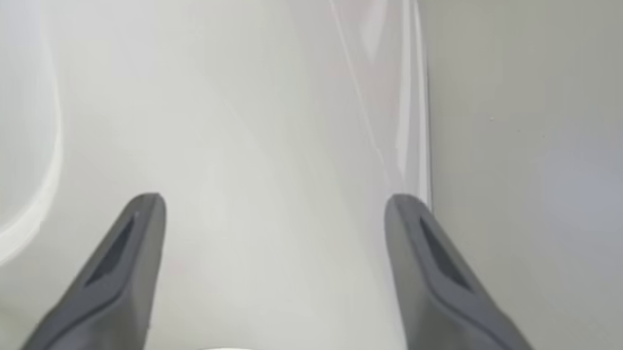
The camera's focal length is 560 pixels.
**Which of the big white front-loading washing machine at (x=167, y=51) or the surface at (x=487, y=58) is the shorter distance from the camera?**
The big white front-loading washing machine at (x=167, y=51).

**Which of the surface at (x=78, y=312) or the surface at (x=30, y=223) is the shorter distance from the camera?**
The surface at (x=78, y=312).

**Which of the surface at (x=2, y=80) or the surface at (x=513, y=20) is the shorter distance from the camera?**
The surface at (x=2, y=80).

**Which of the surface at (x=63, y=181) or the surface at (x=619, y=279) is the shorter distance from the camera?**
The surface at (x=63, y=181).

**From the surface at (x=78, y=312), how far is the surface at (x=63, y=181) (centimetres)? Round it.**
About 14 cm.

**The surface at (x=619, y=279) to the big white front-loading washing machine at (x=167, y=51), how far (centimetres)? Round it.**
About 37 cm.

